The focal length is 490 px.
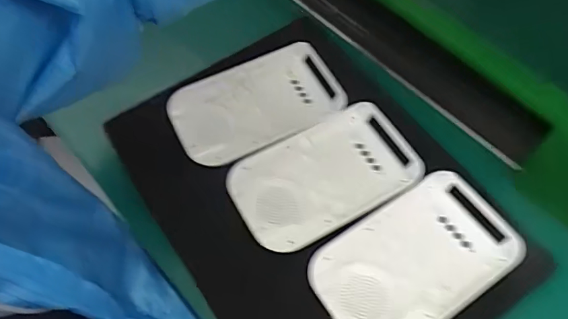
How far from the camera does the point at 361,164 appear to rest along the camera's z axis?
0.456 m

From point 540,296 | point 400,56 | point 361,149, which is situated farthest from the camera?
point 400,56

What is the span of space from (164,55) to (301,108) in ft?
0.568

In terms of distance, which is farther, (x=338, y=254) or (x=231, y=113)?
(x=231, y=113)

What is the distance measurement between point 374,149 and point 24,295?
0.309 m

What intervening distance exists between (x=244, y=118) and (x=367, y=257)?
0.179m

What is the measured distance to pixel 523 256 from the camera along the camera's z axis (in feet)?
1.290

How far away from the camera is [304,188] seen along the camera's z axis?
0.439m

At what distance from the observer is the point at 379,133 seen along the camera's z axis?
18.20 inches

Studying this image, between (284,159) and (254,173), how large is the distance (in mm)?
32

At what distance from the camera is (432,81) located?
20.90 inches

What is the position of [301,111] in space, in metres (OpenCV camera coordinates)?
(0.018, -0.047, 0.487)

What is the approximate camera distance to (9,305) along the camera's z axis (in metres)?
0.241

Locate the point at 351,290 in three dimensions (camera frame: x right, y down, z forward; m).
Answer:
(0.053, 0.103, 0.389)

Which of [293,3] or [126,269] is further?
[293,3]

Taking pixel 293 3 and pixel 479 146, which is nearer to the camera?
pixel 479 146

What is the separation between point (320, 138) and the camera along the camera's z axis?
18.40 inches

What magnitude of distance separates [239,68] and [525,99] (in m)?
0.267

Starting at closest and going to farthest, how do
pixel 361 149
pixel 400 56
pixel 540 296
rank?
pixel 540 296 → pixel 361 149 → pixel 400 56

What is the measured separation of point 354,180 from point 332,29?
203mm

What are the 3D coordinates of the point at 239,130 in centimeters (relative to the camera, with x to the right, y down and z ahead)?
(-4.2, -2.8, 47.0)

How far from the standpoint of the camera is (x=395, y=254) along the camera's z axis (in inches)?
16.30

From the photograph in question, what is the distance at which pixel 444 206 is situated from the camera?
16.73 inches
